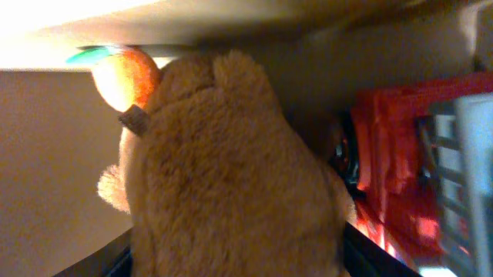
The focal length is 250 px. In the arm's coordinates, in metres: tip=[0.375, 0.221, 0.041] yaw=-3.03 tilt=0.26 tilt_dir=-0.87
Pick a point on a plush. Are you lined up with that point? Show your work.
Plush: pixel (236, 202)
Going straight down, the gripper lands at: (257, 178)
Offset right in the image ≈ 0.001 m
Offset up in the image ≈ 0.022 m (measured parallel to the ground, though from here the point appears below the landing spot)
Image right, in the arm's axes = (cos(yaw), sin(yaw)) = (cos(-3.03), sin(-3.03)) = (-0.994, -0.111)
Image up, in the arm's axes = (-sin(yaw), cos(yaw)) = (0.111, -0.994)
Move = offset right × image right + offset up × image up = 0.001 × (-0.994, -0.111) + 0.022 × (0.111, -0.994) = (0.001, -0.022) m
Target = tip + move = (0.375, 0.221) + (0.001, -0.022) = (0.376, 0.199) m
Length of the move = √(0.001² + (-0.022)²) = 0.022 m
Lined up (within 0.02 m)? 0.022 ≥ 0.02, so no
